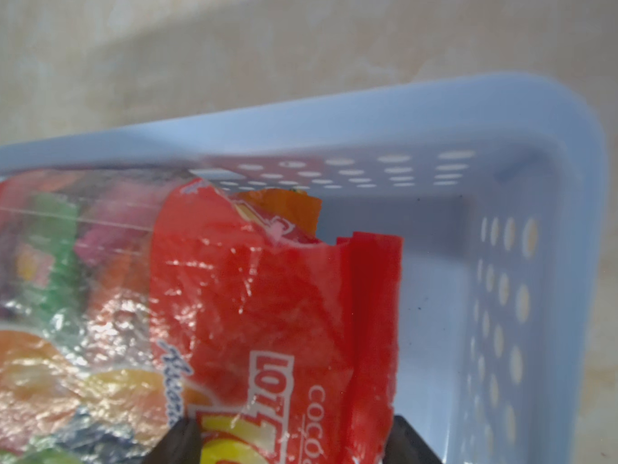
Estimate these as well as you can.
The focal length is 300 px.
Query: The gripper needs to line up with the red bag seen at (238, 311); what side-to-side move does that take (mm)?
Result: Left: 15mm
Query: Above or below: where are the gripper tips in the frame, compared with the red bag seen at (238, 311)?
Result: Below
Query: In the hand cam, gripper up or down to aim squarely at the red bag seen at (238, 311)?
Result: Up
